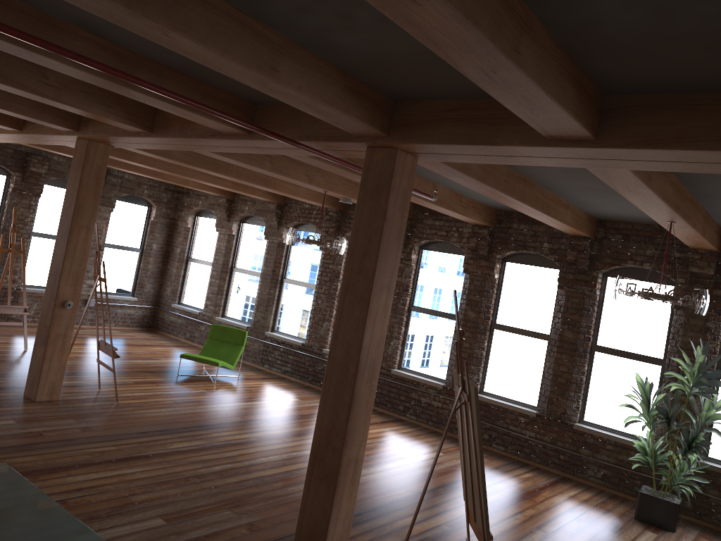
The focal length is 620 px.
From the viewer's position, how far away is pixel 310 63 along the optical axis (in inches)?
148

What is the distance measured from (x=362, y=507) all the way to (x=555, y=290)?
4.41m

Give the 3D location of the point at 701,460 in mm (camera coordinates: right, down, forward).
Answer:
(3730, 2390, 6820)

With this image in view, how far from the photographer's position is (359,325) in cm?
453

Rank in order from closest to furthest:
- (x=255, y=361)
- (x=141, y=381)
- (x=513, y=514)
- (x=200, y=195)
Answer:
(x=513, y=514), (x=141, y=381), (x=255, y=361), (x=200, y=195)

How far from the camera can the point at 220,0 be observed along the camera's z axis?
320 cm

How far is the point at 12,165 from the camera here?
11144 millimetres

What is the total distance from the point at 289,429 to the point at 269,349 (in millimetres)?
3798

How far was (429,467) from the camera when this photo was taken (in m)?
7.41

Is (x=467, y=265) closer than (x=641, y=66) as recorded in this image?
No

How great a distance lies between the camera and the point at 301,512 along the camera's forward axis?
4.59 meters

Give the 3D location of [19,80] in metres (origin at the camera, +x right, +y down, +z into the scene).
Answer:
(-2.86, -1.35, 5.23)

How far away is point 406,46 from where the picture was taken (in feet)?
11.1

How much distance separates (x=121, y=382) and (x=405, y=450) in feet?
13.3

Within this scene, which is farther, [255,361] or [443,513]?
[255,361]

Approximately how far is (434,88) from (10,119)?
632cm

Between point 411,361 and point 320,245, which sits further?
point 411,361

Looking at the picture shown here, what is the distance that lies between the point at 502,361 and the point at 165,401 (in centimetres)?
470

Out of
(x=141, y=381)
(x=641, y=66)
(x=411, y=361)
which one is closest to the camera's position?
(x=641, y=66)

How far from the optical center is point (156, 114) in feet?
20.6

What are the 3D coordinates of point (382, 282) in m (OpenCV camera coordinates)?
(0.16, 0.30, 4.60)

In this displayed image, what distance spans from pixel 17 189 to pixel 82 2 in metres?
9.80

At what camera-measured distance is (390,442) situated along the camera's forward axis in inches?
322
